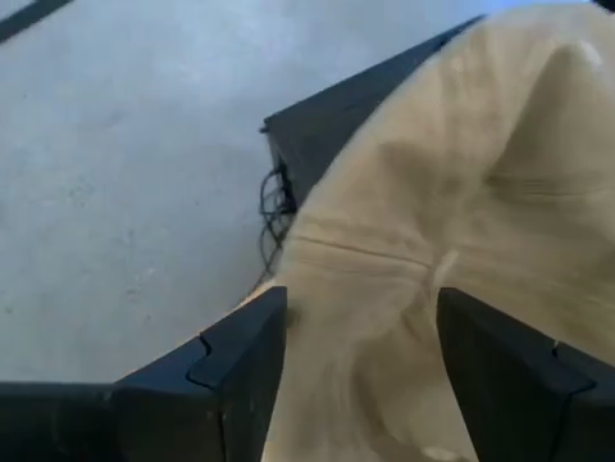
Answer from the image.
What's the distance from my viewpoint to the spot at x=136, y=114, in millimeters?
The spot at x=136, y=114 is at a depth of 1204 millimeters.

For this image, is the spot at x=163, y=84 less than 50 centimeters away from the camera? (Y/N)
N.

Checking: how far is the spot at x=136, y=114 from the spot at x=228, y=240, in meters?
The spot at x=136, y=114 and the spot at x=228, y=240 are 0.469 meters apart.

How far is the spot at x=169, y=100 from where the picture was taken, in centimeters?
The camera is separated from the spot at x=169, y=100 by 121.6 centimeters.

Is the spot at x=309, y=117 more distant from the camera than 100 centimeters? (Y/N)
N.

